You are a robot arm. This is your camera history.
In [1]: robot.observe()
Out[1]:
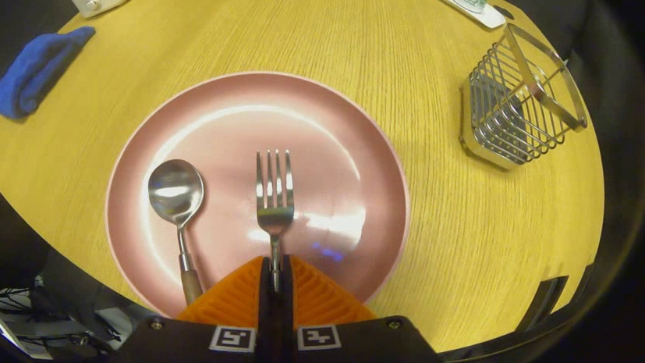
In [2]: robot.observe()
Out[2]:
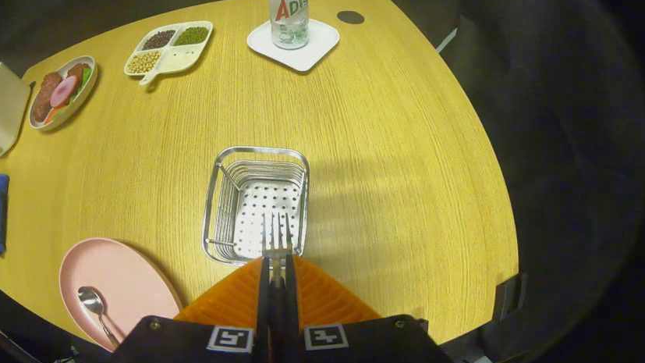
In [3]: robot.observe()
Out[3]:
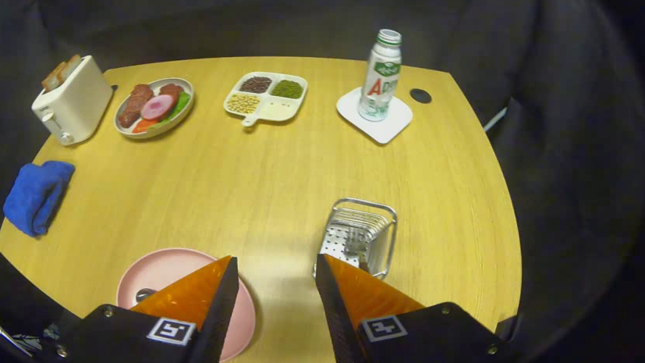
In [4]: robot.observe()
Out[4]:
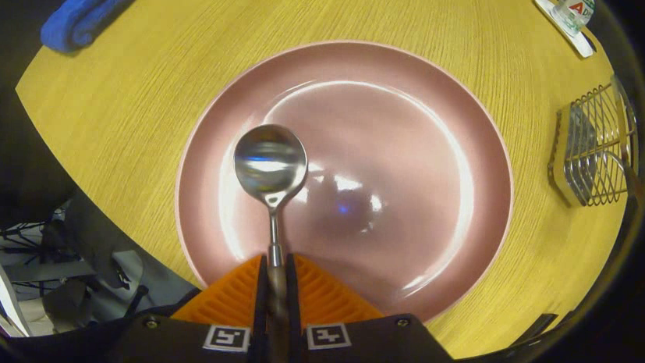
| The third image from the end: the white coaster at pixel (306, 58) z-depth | 33.2 cm |
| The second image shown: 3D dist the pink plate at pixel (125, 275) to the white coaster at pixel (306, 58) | 41.7 cm |
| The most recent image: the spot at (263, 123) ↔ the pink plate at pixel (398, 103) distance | 8.8 cm |
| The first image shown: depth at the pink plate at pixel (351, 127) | 17.4 cm |
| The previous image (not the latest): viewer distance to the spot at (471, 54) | 52.1 cm |
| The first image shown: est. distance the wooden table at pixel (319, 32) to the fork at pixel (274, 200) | 20.5 cm |
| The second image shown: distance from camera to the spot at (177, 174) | 26.1 cm |
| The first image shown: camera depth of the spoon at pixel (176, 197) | 15.1 cm |
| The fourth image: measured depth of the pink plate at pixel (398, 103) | 15.0 cm |
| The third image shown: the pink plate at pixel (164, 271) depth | 27.0 cm |
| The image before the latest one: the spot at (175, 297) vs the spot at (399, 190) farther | the spot at (399, 190) |
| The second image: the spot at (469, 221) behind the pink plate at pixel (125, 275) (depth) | 6.6 cm |
